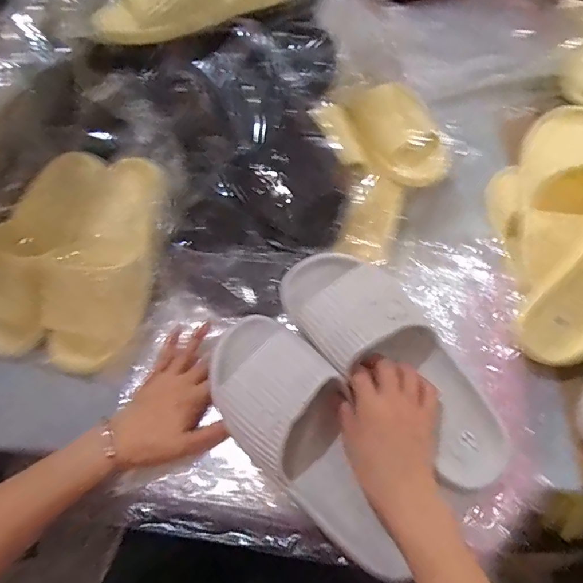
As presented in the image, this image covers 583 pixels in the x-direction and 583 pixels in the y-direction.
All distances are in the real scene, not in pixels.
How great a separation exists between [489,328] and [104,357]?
42.6 centimetres

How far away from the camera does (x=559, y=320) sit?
0.440 meters

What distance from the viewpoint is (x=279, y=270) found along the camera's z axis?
486 millimetres

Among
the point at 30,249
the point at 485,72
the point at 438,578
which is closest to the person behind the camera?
the point at 438,578

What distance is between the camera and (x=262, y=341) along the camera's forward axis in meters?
0.434

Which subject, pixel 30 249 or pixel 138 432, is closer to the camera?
pixel 138 432

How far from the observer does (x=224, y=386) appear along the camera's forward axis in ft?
1.400

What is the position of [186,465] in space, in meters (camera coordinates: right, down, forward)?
(-0.102, 0.170, 0.434)

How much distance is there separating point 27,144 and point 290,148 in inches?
12.00

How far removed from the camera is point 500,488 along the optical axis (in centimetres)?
38.7

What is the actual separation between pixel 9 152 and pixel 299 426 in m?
0.439

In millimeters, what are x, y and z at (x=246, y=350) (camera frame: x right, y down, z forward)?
(-45, 59, 437)

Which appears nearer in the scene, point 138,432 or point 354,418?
point 354,418

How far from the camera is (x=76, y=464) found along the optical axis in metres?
0.402

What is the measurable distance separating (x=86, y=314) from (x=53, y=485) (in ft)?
0.564

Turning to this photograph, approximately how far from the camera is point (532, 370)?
44.4 centimetres

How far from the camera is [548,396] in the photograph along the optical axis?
0.434 meters

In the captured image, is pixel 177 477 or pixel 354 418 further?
pixel 177 477

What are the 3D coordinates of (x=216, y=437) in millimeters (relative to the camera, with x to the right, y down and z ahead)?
(-74, 146, 441)

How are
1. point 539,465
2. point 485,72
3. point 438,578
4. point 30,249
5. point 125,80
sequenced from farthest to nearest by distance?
point 485,72, point 125,80, point 30,249, point 539,465, point 438,578

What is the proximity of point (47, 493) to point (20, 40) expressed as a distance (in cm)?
48.8

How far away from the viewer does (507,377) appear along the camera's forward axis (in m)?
0.433

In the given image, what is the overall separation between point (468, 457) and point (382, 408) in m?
0.100
